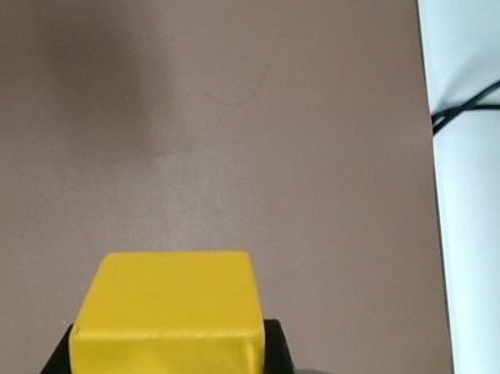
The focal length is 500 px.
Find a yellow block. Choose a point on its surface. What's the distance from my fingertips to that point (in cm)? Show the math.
Where the fingertips would meet: at (174, 345), depth ≈ 16.4 cm
Yellow block: at (168, 329), depth ≈ 12.5 cm
Forward = object depth − fingertip depth = 12.5 − 16.4 = -3.9 cm
Right of the fingertips ≈ 0.1 cm
Down from the fingertips ≈ -1.8 cm
Straight-line distance = √(forward² + right² + down²) = √((-3.9)² + 0.1² + (-1.8)²) = 4.3 cm
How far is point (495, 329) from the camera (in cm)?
47.4
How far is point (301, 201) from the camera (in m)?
0.425
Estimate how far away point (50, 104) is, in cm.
38.1
